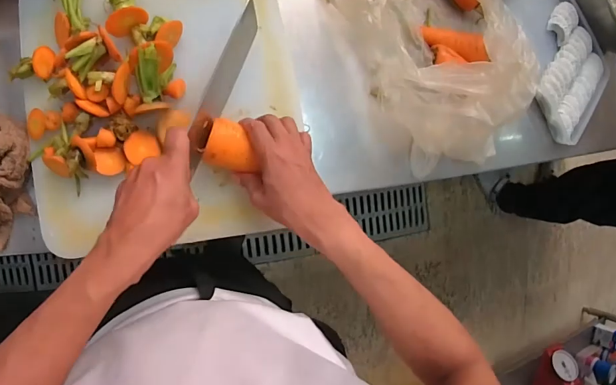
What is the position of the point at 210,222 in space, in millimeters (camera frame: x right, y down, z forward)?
(-116, 36, 472)

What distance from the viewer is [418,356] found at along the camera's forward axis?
38.7 centimetres

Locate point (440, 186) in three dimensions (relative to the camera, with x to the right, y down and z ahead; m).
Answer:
(0.587, -0.025, 1.718)

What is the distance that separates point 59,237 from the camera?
16.73 inches

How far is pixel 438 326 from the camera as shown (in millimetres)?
384

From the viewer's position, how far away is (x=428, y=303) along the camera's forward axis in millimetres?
391

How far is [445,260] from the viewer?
175.2cm

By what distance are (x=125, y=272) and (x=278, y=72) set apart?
316 millimetres

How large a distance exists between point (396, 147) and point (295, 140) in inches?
8.16

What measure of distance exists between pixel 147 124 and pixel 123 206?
0.159 meters

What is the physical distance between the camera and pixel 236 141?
1.436 feet

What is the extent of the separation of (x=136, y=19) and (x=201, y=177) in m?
0.209

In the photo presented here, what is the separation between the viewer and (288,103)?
51.3 centimetres

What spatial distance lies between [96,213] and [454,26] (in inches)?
24.82

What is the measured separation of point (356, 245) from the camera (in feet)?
1.319

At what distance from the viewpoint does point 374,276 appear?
396mm

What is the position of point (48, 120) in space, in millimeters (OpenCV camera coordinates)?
(-303, -90, 408)
